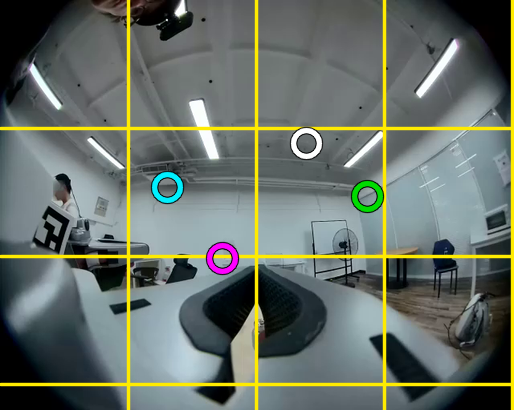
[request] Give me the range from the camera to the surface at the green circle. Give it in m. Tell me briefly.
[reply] 2.96 m from the camera.
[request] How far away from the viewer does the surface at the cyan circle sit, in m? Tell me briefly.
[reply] Looks like 3.19 m.
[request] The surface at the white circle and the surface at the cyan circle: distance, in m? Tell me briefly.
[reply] About 4.26 m apart.
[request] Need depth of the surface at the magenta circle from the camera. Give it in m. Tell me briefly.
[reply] Roughly 2.72 m.
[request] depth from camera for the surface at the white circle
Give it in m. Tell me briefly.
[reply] About 3.01 m.
